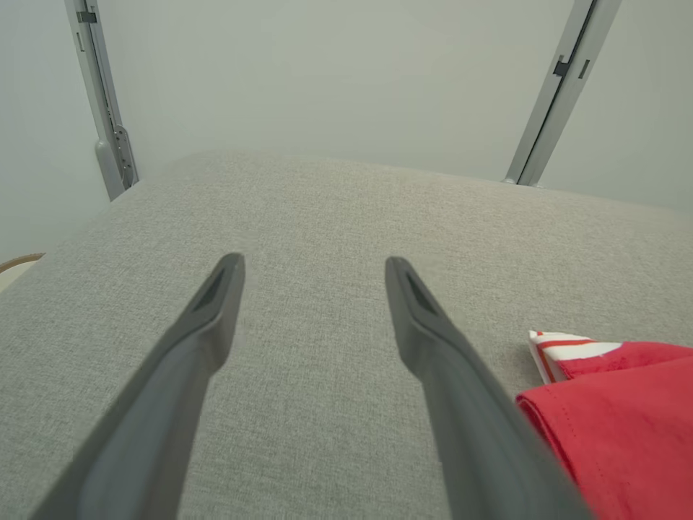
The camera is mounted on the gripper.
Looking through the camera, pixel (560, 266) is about 33.4cm away.
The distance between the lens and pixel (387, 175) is 46.5cm.
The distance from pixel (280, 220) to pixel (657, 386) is 28.9cm.
